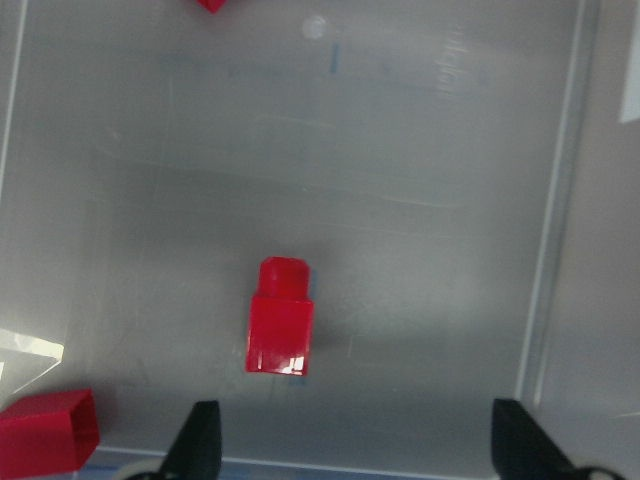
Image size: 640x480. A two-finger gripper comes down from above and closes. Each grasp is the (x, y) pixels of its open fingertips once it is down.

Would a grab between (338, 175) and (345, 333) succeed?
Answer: No

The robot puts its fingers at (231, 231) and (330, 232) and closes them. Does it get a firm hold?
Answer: No

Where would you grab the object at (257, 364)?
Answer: [[232, 302], [329, 310]]

